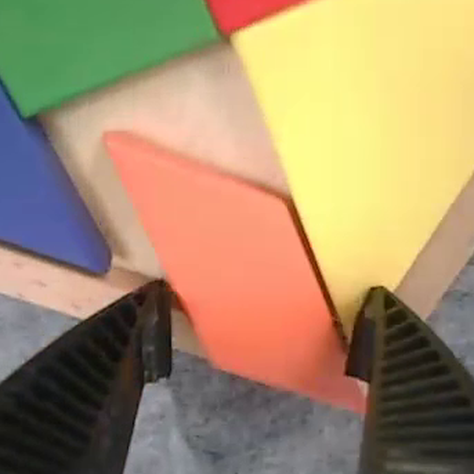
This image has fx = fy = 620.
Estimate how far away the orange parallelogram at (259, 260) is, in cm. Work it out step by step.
Real span ≈ 3.0 cm
Edges: (178, 299), (306, 239)
Span in pixels = √((306 - 178)² + (299 - 239)²) = 141 px
Depth = focal length · real span / span in pixels = 620 · 3.0 / 141 = 13.2 cm
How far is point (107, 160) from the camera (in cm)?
12.6
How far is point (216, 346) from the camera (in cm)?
13.9
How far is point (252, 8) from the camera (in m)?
0.108
